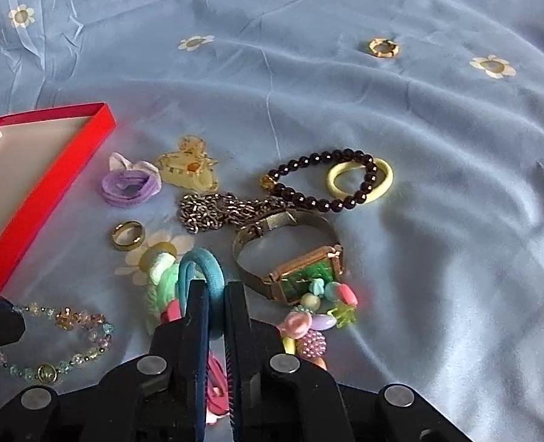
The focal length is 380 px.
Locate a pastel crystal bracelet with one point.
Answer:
[58, 343]

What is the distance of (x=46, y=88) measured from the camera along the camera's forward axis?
457 millimetres

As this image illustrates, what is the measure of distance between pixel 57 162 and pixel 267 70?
0.680 feet

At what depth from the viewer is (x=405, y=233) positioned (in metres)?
0.19

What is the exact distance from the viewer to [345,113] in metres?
0.26

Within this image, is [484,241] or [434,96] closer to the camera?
[484,241]

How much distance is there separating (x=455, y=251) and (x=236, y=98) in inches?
8.26

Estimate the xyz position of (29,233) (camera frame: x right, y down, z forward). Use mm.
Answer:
(-188, 13, 249)

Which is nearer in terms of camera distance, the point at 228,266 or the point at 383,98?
the point at 228,266

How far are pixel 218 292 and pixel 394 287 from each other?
0.10 metres

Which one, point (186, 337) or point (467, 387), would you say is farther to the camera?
point (467, 387)

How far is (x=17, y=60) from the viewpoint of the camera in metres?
0.47

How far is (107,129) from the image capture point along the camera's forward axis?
1.098 feet

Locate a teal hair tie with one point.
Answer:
(201, 267)

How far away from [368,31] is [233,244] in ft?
0.93

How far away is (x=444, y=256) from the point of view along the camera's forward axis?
17.3 centimetres

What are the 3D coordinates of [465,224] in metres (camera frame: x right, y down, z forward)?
(0.107, 0.003, 0.186)

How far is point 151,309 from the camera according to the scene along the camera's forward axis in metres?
0.19

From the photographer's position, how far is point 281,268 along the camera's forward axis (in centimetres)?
17.6
